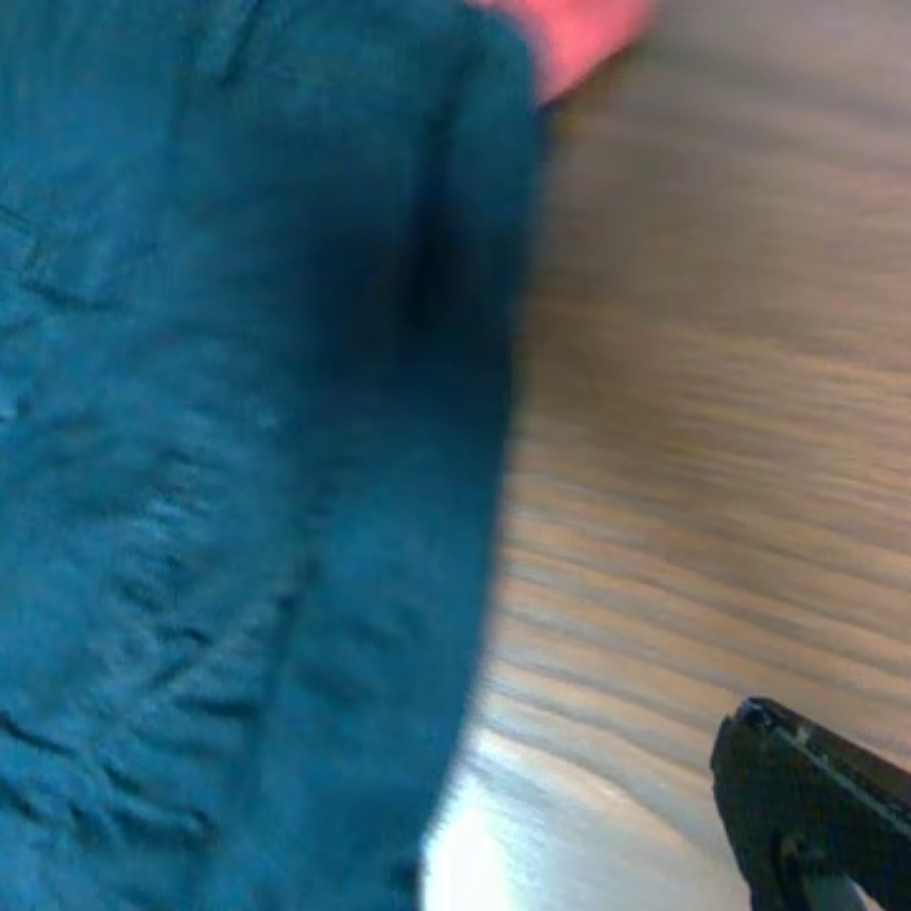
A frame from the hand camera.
Operator: How far to the left or right of where the gripper is pointing is the navy fabric at (29,287), in mm? A rough figure will do.
Robot: left by 86 mm
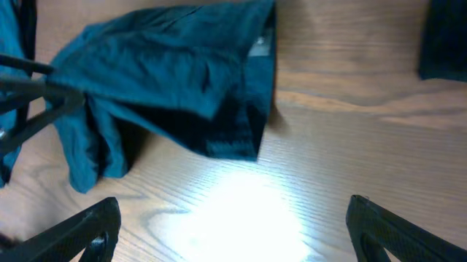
Operator: How far to the left or right of where the gripper is pointing is the navy fabric at (443,55), in mm? A rough figure will do.
Robot: right by 209 mm
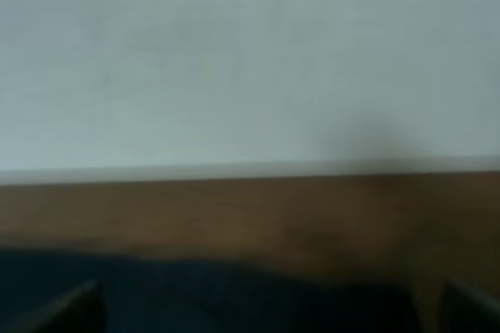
Operator: How far to the left or right of where the gripper is pointing is the navy fabric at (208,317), in mm? A rough figure will do.
Robot: left by 46 mm
